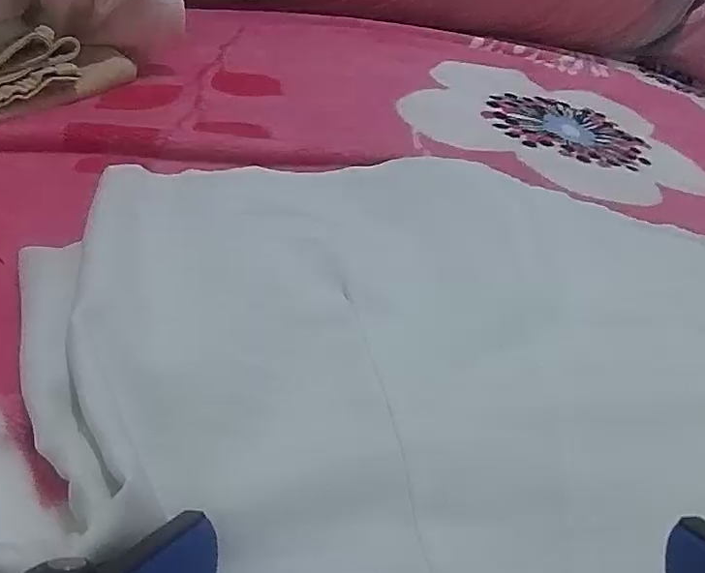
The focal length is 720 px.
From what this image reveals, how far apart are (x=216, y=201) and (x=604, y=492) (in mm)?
162

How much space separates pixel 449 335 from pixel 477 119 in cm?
29.4

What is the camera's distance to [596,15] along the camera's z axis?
702 millimetres

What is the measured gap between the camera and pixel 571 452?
0.617ft

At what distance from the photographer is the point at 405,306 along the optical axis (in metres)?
0.226

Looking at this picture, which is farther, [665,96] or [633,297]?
[665,96]

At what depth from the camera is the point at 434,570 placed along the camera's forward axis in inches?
5.88

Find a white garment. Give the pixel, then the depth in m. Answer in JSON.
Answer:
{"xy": [533, 353], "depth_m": 0.223}

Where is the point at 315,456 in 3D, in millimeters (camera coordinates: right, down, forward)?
(-9, 40, 168)

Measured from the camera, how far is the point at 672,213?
414mm

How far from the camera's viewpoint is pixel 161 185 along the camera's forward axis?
0.839 feet

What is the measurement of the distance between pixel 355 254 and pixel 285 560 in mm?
121

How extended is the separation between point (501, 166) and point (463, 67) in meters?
0.190

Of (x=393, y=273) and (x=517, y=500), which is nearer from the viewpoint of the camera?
(x=517, y=500)

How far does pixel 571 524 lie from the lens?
0.166 meters

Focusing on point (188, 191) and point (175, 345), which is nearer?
point (175, 345)

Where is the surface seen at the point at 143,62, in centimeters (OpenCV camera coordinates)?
(-13.6, -14.5, 43.7)

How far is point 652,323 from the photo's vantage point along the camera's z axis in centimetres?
24.8
